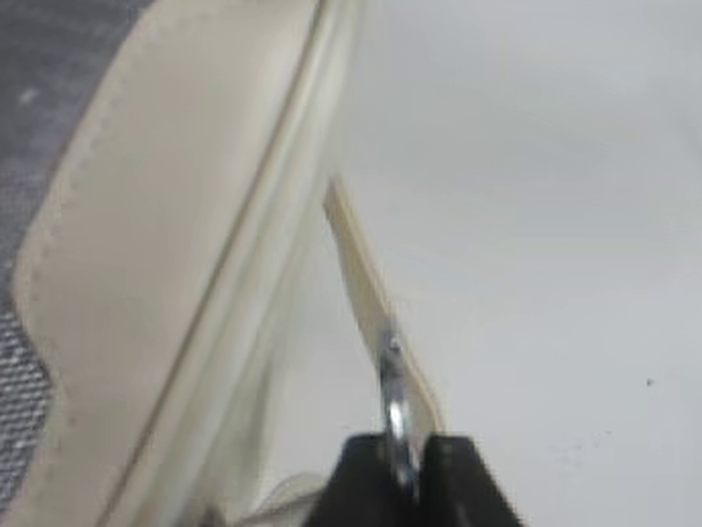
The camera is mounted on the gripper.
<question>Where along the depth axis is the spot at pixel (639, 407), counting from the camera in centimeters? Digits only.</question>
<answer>27.3</answer>
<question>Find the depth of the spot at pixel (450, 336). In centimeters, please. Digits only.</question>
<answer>27.7</answer>
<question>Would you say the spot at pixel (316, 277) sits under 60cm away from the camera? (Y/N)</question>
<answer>Y</answer>
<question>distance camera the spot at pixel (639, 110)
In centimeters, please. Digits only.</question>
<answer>30.8</answer>
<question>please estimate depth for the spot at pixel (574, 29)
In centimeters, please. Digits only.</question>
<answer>31.7</answer>
